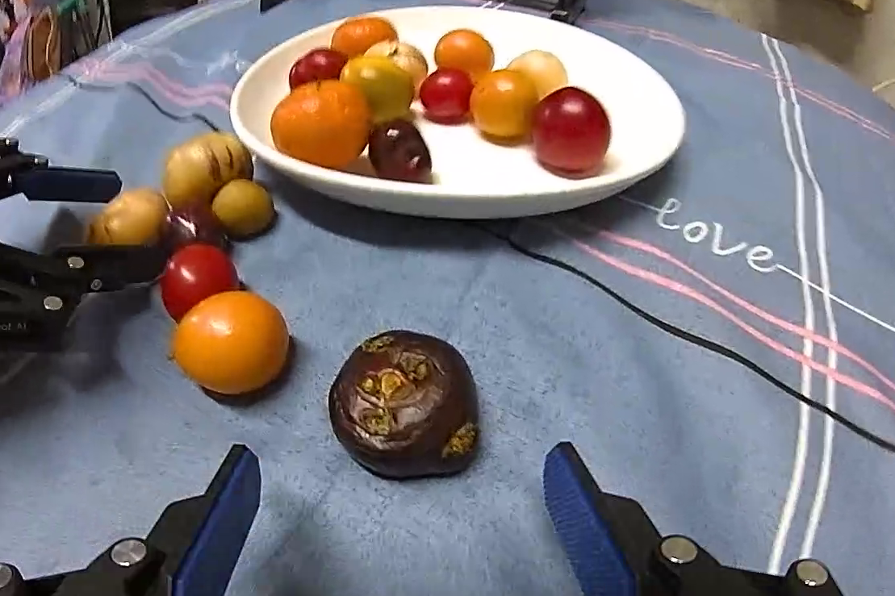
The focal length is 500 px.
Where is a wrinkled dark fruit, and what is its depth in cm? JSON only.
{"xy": [404, 400], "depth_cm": 13.7}
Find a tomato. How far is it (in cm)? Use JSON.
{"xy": [198, 272], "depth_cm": 17.3}
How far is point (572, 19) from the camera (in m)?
0.395
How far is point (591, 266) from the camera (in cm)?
19.2
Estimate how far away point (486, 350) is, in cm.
17.0
